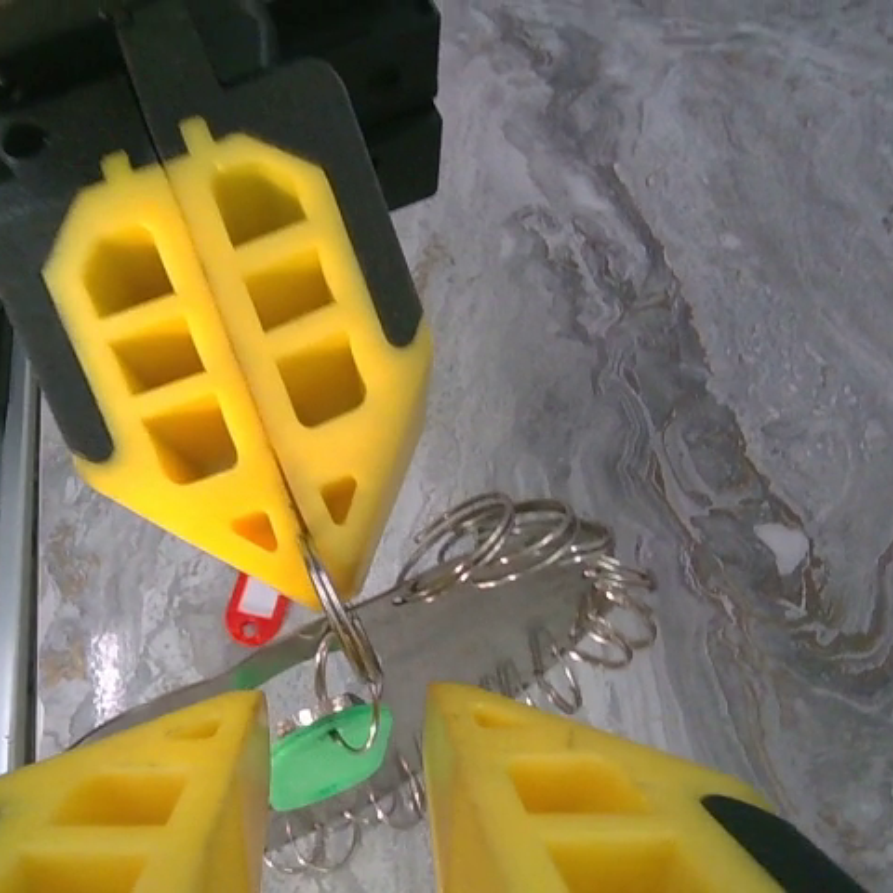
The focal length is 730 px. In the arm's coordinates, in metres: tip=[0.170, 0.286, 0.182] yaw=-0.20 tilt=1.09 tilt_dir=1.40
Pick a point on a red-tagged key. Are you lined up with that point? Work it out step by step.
Red-tagged key: pixel (257, 607)
Going straight down, the gripper lands at: (381, 881)
Offset right in the image ≈ -0.043 m
Offset up in the image ≈ 0.092 m
Image right, in the arm's axes = (cos(yaw), sin(yaw)) = (cos(-0.20), sin(-0.20)) = (0.980, -0.199)
Image up, in the arm's axes = (-sin(yaw), cos(yaw)) = (0.199, 0.980)
Move = offset right × image right + offset up × image up = -0.043 × (0.980, -0.199) + 0.092 × (0.199, 0.980) = (-0.024, 0.099) m
New position = tip + move = (0.170, 0.286) + (-0.024, 0.099) = (0.146, 0.385) m
Distance to move = √((-0.024)² + 0.099²) = 0.102 m
Lined up (within 0.02 m)? 0.102 ≥ 0.02, so no
